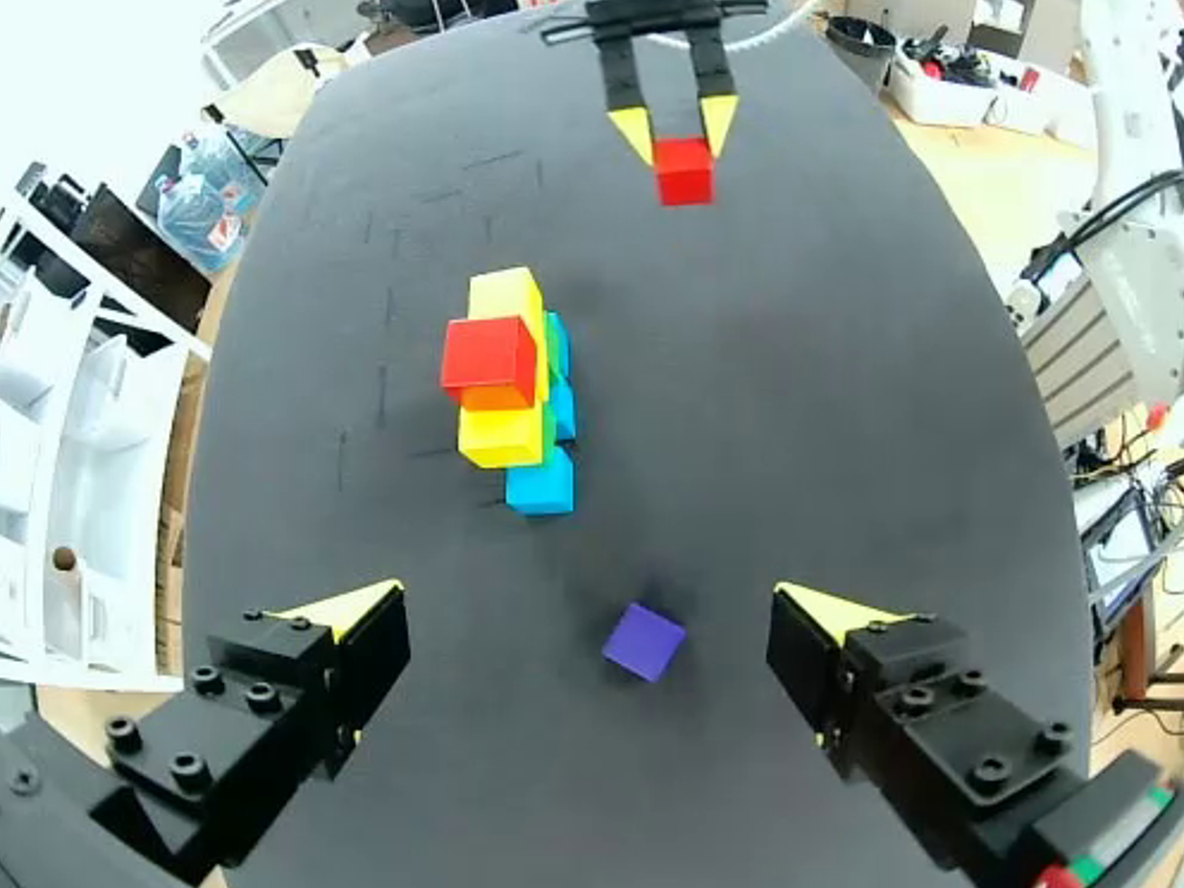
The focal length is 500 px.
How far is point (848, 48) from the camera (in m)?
1.22
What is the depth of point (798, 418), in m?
0.28
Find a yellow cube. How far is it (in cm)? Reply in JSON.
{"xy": [492, 438], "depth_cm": 20.8}
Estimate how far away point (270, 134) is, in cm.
129.0
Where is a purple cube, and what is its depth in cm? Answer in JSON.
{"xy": [645, 640], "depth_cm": 21.9}
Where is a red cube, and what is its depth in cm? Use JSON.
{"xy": [492, 354], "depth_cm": 18.9}
